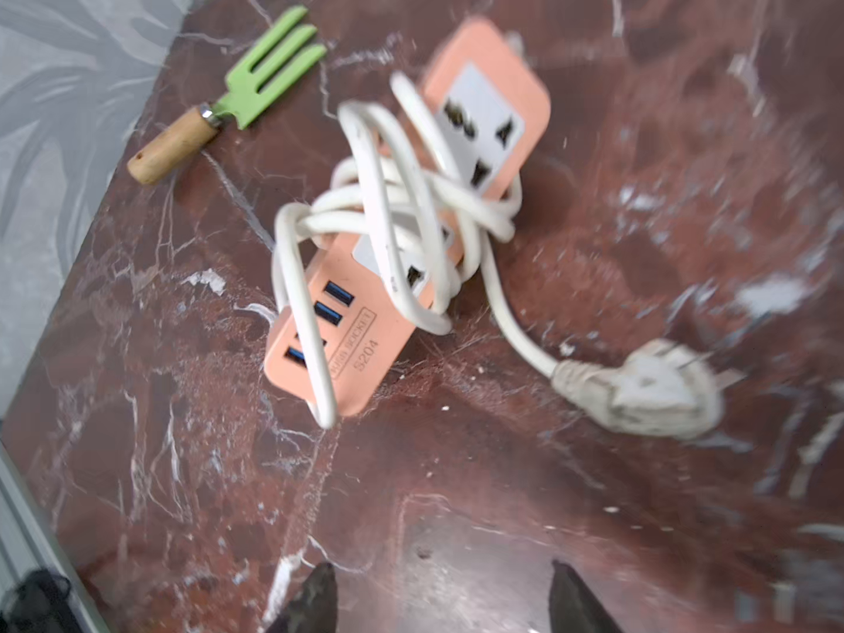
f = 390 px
In camera coordinates, the plug at <645, 390> has a depth of 13.6 cm.
Relative to the end effector, the plug at <645, 390> falls on the right.
